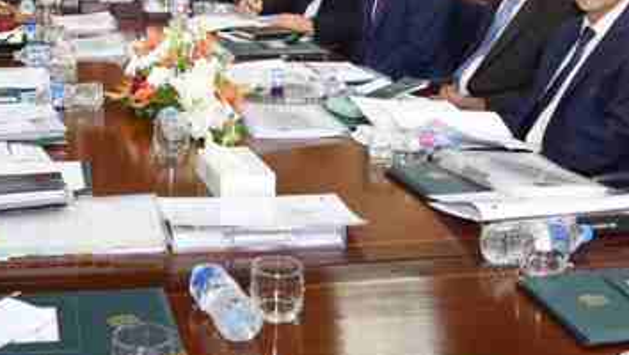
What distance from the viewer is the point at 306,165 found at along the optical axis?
2572 mm

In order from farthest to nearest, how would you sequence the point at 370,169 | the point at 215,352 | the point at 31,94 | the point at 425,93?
the point at 425,93 → the point at 31,94 → the point at 370,169 → the point at 215,352

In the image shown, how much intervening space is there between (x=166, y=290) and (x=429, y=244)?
52cm

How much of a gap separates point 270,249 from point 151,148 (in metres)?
0.74

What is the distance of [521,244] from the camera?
199 centimetres

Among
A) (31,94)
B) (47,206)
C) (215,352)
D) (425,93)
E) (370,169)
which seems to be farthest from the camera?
(425,93)

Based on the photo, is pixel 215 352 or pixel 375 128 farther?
pixel 375 128

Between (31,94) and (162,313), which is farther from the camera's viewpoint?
(31,94)

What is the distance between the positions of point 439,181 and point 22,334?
106 centimetres

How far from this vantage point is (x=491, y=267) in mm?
1990

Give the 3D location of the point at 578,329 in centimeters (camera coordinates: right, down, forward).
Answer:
(37, 22, 170)

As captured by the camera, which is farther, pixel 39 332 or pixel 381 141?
pixel 381 141

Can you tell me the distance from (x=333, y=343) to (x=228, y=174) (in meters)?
0.60

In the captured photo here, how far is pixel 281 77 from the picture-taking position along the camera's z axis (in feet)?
11.3

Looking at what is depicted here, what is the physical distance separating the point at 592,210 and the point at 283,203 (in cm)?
57

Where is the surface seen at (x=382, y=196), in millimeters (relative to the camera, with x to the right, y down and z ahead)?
(137, 37, 2373)

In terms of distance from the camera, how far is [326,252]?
6.68ft

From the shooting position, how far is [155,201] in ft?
7.31

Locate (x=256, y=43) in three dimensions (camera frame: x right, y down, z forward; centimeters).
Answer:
(-21, -49, 416)

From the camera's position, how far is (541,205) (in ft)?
7.21

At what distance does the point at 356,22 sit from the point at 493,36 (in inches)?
34.6

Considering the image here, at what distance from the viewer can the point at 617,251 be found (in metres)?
2.12

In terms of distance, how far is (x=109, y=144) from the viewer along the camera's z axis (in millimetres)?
2710
